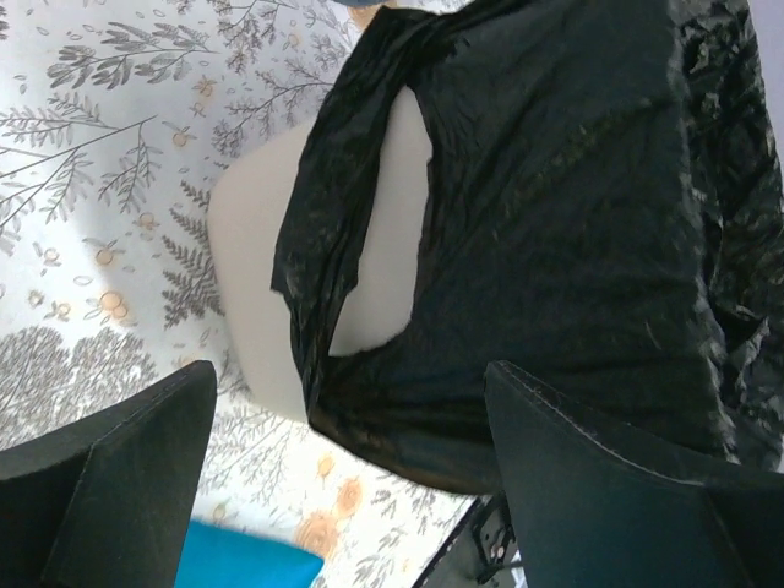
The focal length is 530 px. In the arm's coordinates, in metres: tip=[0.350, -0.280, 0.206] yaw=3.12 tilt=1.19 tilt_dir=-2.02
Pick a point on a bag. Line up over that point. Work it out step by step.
Bag: pixel (573, 221)
Where the gripper would land: (101, 367)
Error right in the picture ≈ 0.044 m
Error up in the picture ≈ 0.042 m
Picture right, in the arm's axes = (cos(yaw), sin(yaw)) = (cos(3.12), sin(3.12)) = (-1.000, 0.022)
Picture up, in the arm's axes = (-sin(yaw), cos(yaw)) = (-0.022, -1.000)
Move = error right * picture right + error up * picture up = 0.044 * (-1.000, 0.022) + 0.042 * (-0.022, -1.000) = (-0.045, -0.041) m
Goal = tip + move = (0.350, -0.280) + (-0.045, -0.041) = (0.305, -0.321) m
Distance to move = sqrt((-0.045)^2 + (-0.041)^2) = 0.061 m
Lined up before the move (within 0.02 m)? 0.061 >= 0.02, so no
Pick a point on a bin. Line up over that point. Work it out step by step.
Bin: pixel (255, 270)
Where the gripper would land: (101, 367)
Error right in the picture ≈ 0.059 m
Error up in the picture ≈ 0.054 m
Picture right, in the arm's axes = (cos(yaw), sin(yaw)) = (cos(3.12), sin(3.12)) = (-1.000, 0.022)
Picture up, in the arm's axes = (-sin(yaw), cos(yaw)) = (-0.022, -1.000)
Move = error right * picture right + error up * picture up = 0.059 * (-1.000, 0.022) + 0.054 * (-0.022, -1.000) = (-0.060, -0.053) m
Goal = tip + move = (0.350, -0.280) + (-0.060, -0.053) = (0.290, -0.333) m
Distance to move = sqrt((-0.060)^2 + (-0.053)^2) = 0.080 m
Lined up before the move (within 0.02 m)? 0.080 >= 0.02, so no
